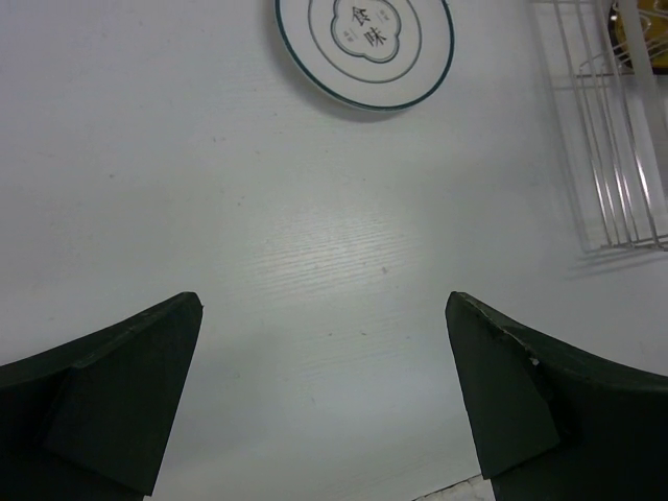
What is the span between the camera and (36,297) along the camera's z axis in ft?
0.960

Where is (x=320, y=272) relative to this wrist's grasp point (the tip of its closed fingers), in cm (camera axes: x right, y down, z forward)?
(-0.8, -0.2, 20.6)

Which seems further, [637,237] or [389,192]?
[637,237]

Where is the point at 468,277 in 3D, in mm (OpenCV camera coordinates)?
(128, 20, 398)

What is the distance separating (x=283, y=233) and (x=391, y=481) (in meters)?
0.237

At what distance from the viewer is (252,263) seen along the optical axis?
0.340 metres

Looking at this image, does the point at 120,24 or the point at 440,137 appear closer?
the point at 120,24

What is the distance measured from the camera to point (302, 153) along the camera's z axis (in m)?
0.362

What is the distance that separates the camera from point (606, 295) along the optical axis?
1.468 ft

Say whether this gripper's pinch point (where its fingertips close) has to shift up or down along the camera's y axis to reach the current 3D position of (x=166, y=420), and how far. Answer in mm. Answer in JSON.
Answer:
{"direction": "down", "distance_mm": 32}

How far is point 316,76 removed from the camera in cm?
35.3

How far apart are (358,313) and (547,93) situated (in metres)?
0.333

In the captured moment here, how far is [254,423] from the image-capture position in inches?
12.86

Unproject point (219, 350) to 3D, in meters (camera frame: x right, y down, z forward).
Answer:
(-0.093, 0.075, 0.325)

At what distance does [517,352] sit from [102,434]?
93 mm

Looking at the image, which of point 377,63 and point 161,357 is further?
point 377,63

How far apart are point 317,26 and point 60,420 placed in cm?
38.1

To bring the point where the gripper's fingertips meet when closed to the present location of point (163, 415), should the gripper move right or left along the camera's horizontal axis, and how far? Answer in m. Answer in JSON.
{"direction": "left", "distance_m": 0.045}

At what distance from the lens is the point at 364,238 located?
371 millimetres

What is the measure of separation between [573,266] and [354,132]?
278 mm

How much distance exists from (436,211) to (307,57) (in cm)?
18.3

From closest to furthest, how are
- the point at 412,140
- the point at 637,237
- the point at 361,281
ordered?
the point at 361,281 < the point at 412,140 < the point at 637,237

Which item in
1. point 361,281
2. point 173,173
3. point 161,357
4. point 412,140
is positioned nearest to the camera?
point 161,357

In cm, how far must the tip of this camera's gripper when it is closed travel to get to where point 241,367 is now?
20.6

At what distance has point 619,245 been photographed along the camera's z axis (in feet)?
1.504

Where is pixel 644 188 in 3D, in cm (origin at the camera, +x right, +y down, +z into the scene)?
(36.8, -8.1, 48.2)

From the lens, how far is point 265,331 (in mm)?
337
